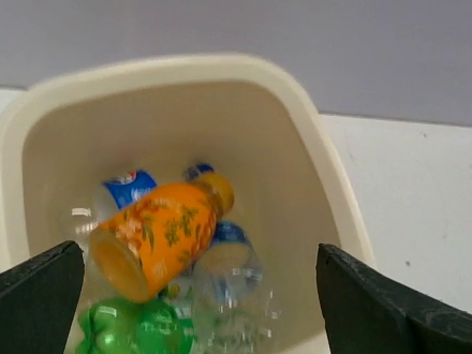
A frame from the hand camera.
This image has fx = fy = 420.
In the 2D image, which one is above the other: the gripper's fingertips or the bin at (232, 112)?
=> The bin at (232, 112) appears above the gripper's fingertips in the 2D image.
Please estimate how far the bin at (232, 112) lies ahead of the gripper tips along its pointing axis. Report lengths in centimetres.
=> Close to 16.2 cm.
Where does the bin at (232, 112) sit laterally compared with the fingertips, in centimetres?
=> Roughly 1.8 cm right for the bin at (232, 112).
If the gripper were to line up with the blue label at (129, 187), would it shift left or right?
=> Should be left.
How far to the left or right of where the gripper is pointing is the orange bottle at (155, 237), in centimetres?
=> My estimate is 3.5 cm left.
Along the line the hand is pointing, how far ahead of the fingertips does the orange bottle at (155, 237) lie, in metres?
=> The orange bottle at (155, 237): 0.082 m.
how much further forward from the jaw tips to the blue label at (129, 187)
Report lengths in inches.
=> 5.8 in ahead.
